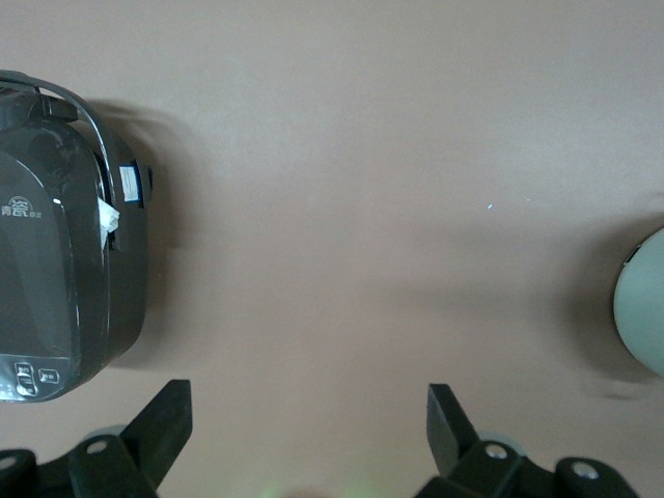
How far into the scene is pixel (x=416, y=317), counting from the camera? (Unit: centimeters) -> 62.1 centimetres.
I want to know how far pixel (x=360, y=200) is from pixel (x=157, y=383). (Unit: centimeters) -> 45.0 centimetres.
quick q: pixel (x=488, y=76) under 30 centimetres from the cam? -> No.
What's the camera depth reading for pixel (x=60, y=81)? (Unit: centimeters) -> 57.9 centimetres.
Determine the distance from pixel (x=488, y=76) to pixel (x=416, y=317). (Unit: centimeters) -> 36.2 centimetres.
